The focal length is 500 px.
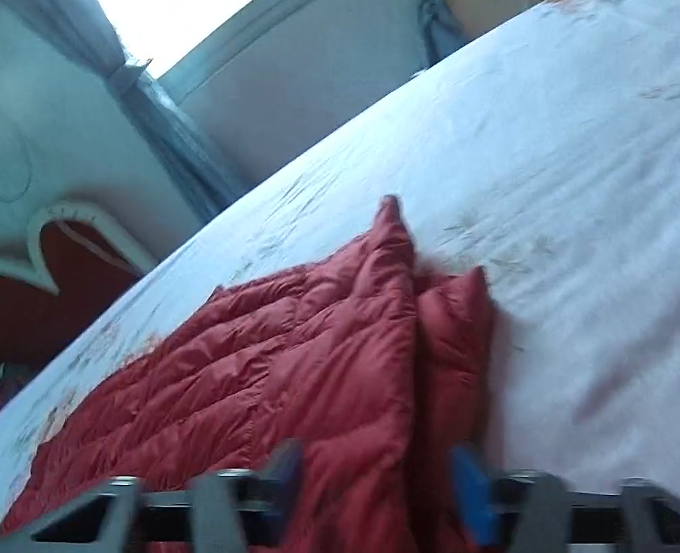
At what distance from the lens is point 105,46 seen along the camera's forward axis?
4.003 ft

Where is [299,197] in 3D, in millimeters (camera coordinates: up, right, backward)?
(89, -46, -560)

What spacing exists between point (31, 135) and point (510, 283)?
5.684ft

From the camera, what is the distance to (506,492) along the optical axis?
8.9 centimetres

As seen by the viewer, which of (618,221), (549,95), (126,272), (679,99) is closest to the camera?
(618,221)

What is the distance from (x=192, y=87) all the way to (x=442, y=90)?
1203mm

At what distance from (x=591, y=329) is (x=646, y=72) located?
256 millimetres

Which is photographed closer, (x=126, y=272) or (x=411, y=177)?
(x=411, y=177)

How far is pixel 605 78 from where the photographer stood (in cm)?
34.4

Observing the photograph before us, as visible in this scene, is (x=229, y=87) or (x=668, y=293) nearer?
(x=668, y=293)

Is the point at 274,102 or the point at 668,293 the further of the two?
the point at 274,102

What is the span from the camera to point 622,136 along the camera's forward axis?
0.916 feet

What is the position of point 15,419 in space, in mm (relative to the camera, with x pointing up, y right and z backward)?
(-257, -646, -802)

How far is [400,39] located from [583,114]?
125.6 centimetres

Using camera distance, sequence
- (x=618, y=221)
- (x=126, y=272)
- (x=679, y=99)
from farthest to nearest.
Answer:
(x=126, y=272) → (x=679, y=99) → (x=618, y=221)

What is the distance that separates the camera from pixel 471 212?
321mm

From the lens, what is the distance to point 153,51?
141.2 cm

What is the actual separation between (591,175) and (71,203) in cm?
169.5

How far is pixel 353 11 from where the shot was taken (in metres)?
1.377

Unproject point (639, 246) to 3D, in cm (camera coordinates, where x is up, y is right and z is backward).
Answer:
(1.8, 14.2, -20.8)

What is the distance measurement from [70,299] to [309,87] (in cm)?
117.4

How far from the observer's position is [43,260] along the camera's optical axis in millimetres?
1646

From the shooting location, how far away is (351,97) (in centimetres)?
152.2
